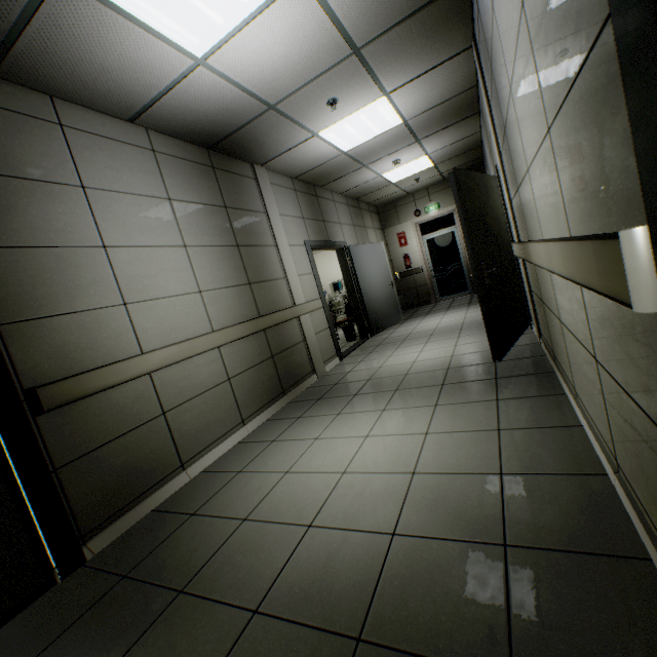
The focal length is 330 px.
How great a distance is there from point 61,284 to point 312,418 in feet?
8.06

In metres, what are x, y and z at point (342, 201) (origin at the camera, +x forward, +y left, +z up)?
(7.56, -0.32, 2.92)

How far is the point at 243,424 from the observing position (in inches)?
142

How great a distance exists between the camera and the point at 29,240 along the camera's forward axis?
225cm

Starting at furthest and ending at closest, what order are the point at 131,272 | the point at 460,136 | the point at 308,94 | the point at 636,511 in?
the point at 460,136 > the point at 308,94 > the point at 131,272 > the point at 636,511

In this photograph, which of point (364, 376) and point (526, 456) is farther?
point (364, 376)

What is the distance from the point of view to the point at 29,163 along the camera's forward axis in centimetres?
234

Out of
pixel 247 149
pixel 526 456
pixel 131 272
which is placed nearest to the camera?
pixel 526 456

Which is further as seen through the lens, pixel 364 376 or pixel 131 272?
pixel 364 376

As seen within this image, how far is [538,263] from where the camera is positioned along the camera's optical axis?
214 centimetres

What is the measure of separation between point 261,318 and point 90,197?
6.74 feet

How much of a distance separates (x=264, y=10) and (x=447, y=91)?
9.46ft

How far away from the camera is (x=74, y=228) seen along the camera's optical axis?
8.25ft

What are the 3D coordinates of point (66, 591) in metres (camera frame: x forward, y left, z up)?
(1.92, 1.53, -1.54)

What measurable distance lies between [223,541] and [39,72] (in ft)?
11.2

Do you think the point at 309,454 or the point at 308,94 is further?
the point at 308,94

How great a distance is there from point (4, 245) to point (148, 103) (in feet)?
5.75

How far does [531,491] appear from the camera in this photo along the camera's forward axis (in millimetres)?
1657

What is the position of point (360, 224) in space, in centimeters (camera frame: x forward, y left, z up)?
(838, -82, 266)

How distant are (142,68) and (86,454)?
2905 millimetres

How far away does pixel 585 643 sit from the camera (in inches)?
39.6

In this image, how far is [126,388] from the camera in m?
2.61

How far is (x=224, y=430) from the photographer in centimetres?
336
